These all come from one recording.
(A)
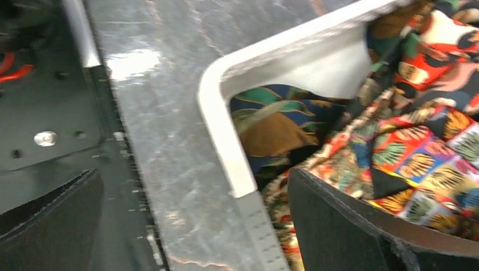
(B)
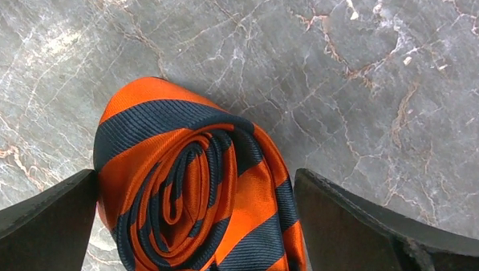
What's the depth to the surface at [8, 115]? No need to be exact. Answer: 6 inches.
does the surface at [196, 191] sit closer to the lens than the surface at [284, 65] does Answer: Yes.
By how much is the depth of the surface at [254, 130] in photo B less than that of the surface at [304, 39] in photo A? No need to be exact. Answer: 2 inches.
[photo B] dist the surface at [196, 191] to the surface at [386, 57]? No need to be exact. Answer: 4 inches.
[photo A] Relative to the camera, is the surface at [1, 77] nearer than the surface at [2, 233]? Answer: No.
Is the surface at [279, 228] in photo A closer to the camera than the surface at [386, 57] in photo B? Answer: No.
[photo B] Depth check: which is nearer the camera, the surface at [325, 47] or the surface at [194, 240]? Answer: The surface at [194, 240].
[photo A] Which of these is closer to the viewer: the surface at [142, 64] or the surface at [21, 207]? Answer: The surface at [21, 207].
